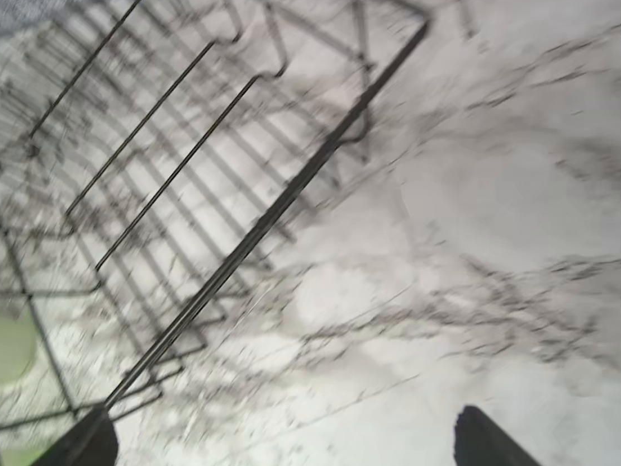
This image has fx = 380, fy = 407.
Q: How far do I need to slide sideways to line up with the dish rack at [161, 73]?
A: Measured left/right from the fingertips, the dish rack at [161, 73] sits 134 mm to the left.
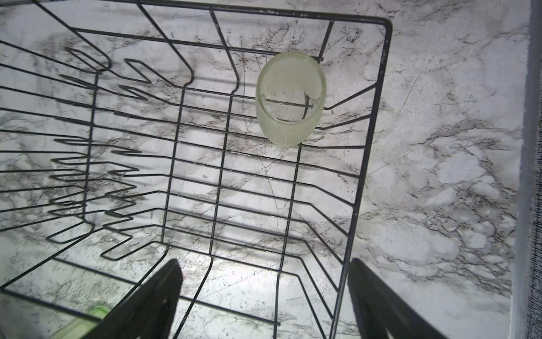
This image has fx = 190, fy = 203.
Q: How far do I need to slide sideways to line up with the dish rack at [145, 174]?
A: Measured left/right from the fingertips, the dish rack at [145, 174] sits 196 mm to the left.
